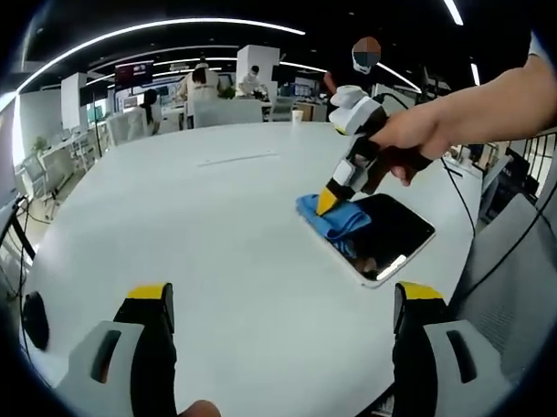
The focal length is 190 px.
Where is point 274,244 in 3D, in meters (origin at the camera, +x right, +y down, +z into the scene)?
(-0.006, 0.052, 0.271)

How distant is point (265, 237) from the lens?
283 mm

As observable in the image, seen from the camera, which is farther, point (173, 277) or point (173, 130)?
point (173, 130)

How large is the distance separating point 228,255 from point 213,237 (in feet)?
0.145

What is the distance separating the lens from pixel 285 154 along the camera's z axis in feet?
2.028

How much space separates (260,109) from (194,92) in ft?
3.808

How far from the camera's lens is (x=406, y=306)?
0.071 m

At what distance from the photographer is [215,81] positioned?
1799mm

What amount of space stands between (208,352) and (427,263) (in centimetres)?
32.4

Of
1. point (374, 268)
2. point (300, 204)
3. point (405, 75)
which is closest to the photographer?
point (374, 268)

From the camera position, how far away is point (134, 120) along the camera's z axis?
58.20 inches

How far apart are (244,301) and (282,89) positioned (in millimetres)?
4238

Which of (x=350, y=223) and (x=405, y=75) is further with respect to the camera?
(x=405, y=75)

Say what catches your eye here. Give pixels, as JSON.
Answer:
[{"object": "mirror", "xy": [387, 237]}]

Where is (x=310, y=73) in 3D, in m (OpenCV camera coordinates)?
(0.843, -3.662, 4.280)

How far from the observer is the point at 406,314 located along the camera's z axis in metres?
0.067

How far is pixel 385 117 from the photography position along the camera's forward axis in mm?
226

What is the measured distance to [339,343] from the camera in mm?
151
